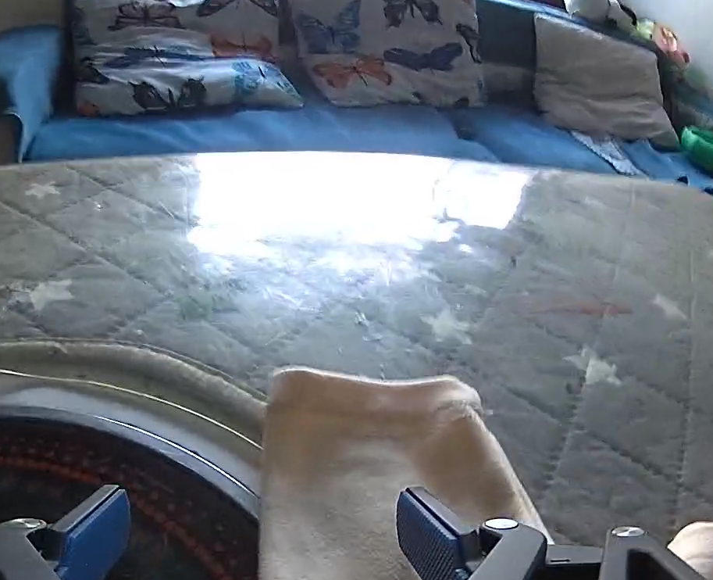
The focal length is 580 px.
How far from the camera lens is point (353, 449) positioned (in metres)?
0.179

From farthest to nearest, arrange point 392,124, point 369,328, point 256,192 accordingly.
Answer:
point 392,124
point 256,192
point 369,328

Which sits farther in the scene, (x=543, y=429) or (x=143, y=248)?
(x=143, y=248)

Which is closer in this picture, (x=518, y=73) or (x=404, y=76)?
(x=404, y=76)

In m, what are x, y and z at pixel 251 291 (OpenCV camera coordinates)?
(-0.045, 0.001, 0.248)

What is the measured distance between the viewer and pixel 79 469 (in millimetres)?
161

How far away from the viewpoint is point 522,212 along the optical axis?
0.367m

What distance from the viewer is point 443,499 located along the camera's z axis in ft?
0.551

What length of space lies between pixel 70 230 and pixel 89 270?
42 millimetres

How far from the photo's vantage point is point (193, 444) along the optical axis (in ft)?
0.584

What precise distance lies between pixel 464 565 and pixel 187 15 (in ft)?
5.396

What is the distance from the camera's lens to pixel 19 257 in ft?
0.801

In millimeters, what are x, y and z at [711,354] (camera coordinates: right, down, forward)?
(199, 29, 275)

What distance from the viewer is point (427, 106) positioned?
1666mm

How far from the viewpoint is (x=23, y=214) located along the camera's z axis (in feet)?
0.913

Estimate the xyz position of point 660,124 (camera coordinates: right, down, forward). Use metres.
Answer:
(1.116, -0.616, 1.826)

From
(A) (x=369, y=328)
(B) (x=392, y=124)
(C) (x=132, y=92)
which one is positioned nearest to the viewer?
(A) (x=369, y=328)

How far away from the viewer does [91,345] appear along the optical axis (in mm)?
205

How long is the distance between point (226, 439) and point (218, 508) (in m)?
0.027

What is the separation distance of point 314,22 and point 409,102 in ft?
1.210

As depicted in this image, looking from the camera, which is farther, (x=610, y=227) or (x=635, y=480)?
(x=610, y=227)

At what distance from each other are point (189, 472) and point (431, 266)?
166 millimetres
